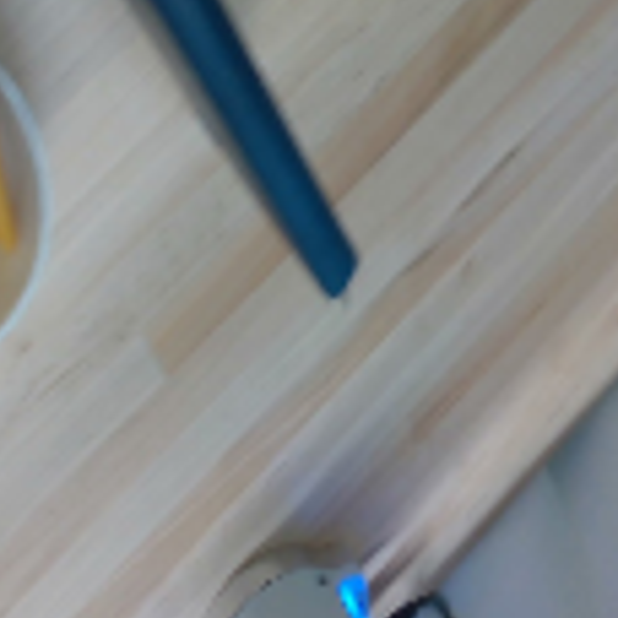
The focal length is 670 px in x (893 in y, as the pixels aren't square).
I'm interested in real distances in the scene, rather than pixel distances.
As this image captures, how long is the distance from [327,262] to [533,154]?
312 mm

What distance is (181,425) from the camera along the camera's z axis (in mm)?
449

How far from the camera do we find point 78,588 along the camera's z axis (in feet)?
1.492

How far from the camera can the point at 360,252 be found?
0.474 m

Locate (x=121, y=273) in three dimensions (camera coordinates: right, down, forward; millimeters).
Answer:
(-109, -15, 388)

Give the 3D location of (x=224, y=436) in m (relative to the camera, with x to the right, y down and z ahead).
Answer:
(-0.059, 0.068, 0.472)

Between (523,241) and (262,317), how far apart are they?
23.9 centimetres

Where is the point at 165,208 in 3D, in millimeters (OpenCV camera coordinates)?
(-83, -44, 388)

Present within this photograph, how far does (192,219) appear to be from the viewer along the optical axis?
39.9 centimetres

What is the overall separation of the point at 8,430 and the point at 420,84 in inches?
11.95

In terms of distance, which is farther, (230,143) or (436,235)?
(436,235)

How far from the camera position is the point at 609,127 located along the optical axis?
0.562m

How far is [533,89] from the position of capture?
1.647 feet

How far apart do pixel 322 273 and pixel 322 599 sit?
1.016 ft

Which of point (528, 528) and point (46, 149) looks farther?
point (528, 528)

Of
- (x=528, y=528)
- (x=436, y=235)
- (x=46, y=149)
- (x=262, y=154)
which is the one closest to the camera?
(x=262, y=154)

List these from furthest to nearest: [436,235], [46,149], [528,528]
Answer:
[528,528] > [436,235] > [46,149]

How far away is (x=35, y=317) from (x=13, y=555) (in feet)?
0.415

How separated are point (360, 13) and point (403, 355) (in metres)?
0.211

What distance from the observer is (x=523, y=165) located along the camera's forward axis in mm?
526

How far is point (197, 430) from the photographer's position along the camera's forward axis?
45.8 centimetres

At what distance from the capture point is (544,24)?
1.590 feet

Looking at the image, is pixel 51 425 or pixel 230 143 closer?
pixel 230 143
